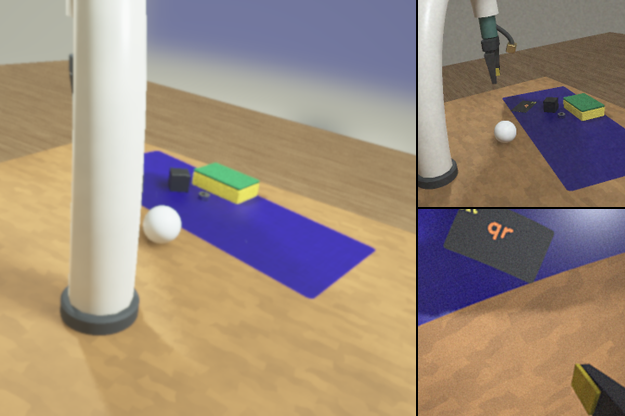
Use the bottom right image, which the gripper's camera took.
Q: How much distance separates the camera from the card at (499, 238), in cm?
A: 16.2
Q: camera to the point at (553, 214) distance pls
Answer in cm.
A: 16.7
Q: Compute the depth of the point at (567, 350) in camera coordinates. Answer in cm.
A: 20.0
Q: Check whether the point at (435, 254) lies at a greater depth than the point at (471, 355). Write 1 for yes and 0 for no.
A: 0
Q: Is the point at (618, 300) farther from the camera than the point at (499, 230), or is it the other way around?
A: point at (618, 300)
Q: Compute the depth of the point at (557, 214) in camera coordinates. Answer in cm.
A: 16.7
Q: What's the length of the vector from the card at (499, 238) to the point at (557, 214), in cm?
A: 5.9
